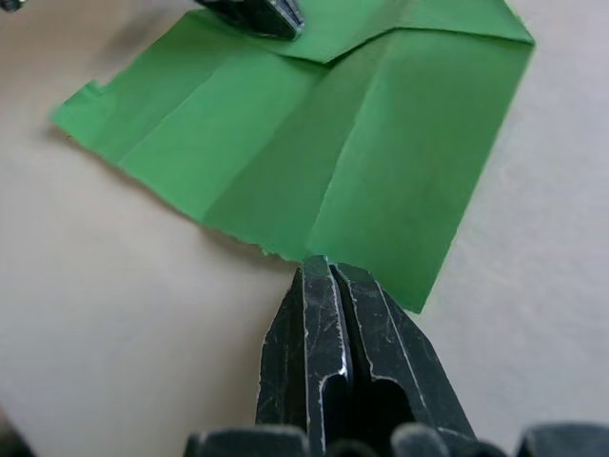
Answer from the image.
The 3D distance between pixel (579,198) and pixel (311,200) comes to eight centimetres.
Measured point to point, pixel (461,360) and pixel (300,359) are six centimetres apart.
Seen from the camera, pixel (160,290) lies at a depth of twelve centimetres.
In this photo, of pixel (147,29) and pixel (220,265), the one closer to the camera is pixel (220,265).
Pixel (147,29) and pixel (220,265) are twelve centimetres apart.
Of pixel (579,198) and pixel (300,359), the camera is farther from pixel (579,198).
The camera is separated from pixel (311,200) by eleven centimetres.
Pixel (461,360) lies at roughly ten centimetres from the camera.
